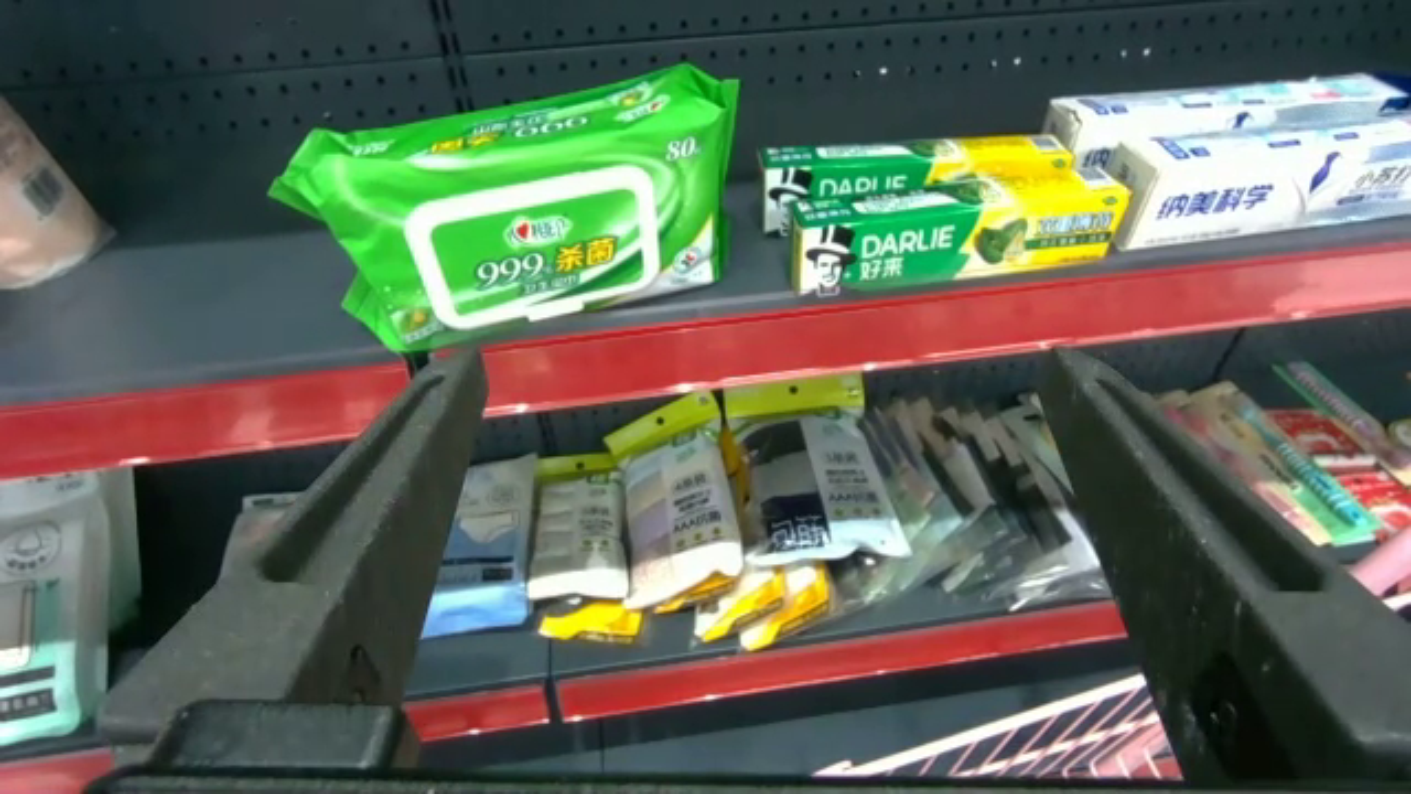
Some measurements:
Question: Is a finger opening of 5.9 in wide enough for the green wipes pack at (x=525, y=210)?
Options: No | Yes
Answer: Yes

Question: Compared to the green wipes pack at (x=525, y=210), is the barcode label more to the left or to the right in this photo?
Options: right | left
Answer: left

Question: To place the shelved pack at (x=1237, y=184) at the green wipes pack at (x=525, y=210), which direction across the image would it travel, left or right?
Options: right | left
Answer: left

